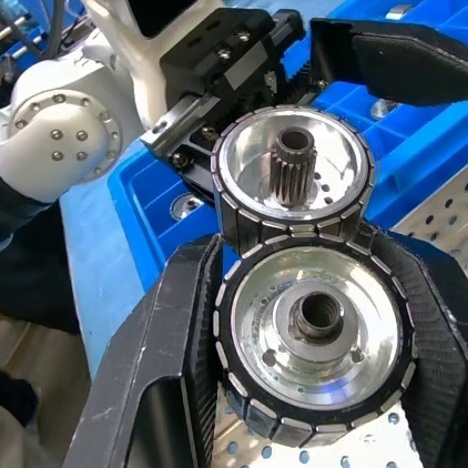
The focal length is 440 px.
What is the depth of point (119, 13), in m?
0.141
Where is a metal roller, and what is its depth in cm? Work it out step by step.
Position in the image: (292, 170)
Opposite edges: (214, 186), (373, 163)
Apparent size = √((373 − 214)² + (186 − 163)²) = 161 px
Real size ≈ 3.5 cm
Distance from the camera = focal length × real size / apparent size = 440 × 3.5 / 161 = 9.6 cm
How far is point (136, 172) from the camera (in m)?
0.384
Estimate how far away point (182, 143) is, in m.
0.137
